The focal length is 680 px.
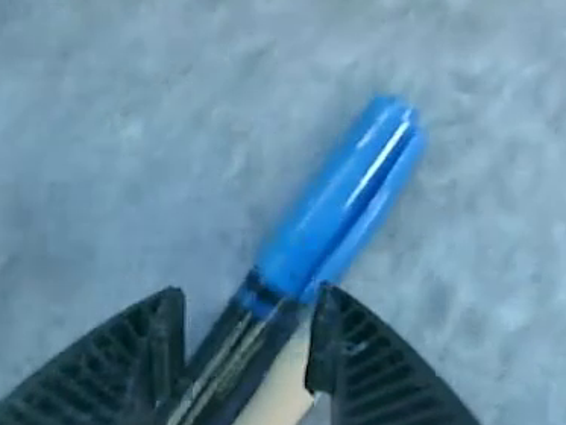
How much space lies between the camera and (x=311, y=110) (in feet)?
0.45

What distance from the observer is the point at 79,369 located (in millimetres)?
105

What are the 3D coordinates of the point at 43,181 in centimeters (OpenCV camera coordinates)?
(-5.3, -0.7, 14.9)

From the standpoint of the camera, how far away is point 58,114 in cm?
14.7

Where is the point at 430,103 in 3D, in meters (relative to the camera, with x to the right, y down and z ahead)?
(0.028, -0.021, 0.134)

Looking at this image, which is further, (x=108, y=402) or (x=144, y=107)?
(x=144, y=107)

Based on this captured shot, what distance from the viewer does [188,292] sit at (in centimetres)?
14.5

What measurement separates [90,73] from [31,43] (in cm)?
1.6

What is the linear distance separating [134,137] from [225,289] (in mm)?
38

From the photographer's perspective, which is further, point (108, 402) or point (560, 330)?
point (560, 330)

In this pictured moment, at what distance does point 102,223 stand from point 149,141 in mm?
21

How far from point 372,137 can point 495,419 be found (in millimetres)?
60

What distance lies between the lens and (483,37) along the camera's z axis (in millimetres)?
132

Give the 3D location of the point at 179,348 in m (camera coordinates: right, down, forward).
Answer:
(-0.020, 0.027, 0.134)

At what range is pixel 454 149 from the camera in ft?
0.44

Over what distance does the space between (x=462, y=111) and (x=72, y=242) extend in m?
0.09

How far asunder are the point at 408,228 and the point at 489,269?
0.055ft

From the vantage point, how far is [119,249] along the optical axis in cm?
14.7

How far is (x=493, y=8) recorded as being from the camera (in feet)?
0.43

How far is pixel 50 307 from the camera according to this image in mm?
151
